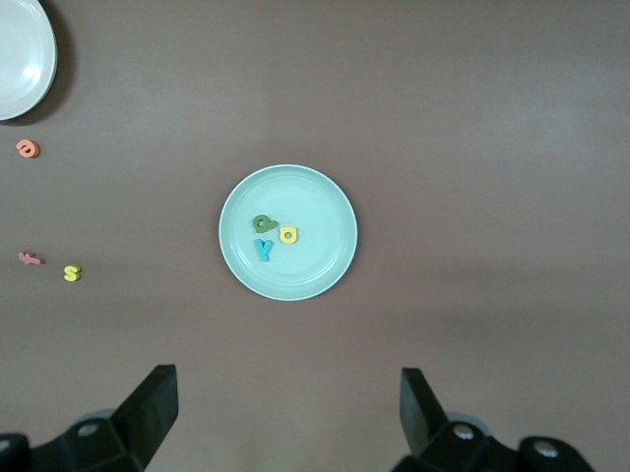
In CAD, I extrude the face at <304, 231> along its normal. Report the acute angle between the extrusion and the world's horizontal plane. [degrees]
89°

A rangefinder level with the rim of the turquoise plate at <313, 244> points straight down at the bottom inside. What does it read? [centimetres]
1.9 cm

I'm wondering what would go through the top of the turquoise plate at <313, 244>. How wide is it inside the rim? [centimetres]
18.9 cm

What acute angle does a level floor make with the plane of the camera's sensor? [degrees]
10°

